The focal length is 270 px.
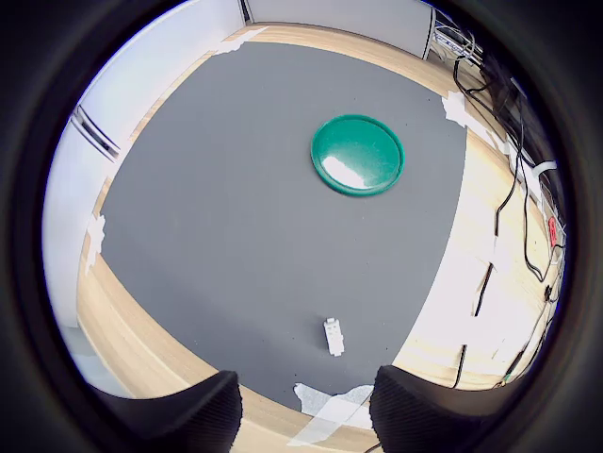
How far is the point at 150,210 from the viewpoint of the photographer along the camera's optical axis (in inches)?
9.27

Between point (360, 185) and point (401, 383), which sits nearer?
point (401, 383)

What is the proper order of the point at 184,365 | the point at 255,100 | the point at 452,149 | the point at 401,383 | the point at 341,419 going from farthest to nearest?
the point at 255,100
the point at 452,149
the point at 184,365
the point at 341,419
the point at 401,383

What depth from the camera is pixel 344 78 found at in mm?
255

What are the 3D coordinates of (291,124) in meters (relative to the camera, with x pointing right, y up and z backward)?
(-0.012, 0.108, -0.242)

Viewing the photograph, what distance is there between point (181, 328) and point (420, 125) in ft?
1.036

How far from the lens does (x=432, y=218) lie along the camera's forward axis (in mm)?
212

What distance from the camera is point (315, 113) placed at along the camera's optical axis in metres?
0.243

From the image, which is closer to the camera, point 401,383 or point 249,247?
point 401,383

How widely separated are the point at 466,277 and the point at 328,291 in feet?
0.437

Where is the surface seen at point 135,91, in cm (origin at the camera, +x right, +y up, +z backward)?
(-24.4, 20.7, -21.8)

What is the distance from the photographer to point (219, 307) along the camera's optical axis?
20.9 centimetres

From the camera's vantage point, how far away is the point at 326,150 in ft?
0.748

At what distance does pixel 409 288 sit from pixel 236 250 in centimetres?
14.7

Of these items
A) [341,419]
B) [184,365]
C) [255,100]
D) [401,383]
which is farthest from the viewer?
[255,100]

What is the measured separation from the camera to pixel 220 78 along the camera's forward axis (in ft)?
0.893

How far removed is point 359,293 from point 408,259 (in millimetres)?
50

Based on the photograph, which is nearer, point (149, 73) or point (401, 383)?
point (401, 383)

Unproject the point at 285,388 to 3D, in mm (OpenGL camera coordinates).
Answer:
(-16, -132, -189)

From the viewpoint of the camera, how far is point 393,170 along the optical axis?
0.220m

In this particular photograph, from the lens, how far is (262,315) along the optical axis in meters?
0.205

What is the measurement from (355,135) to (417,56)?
9.43 inches

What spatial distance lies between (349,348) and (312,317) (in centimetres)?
4.1
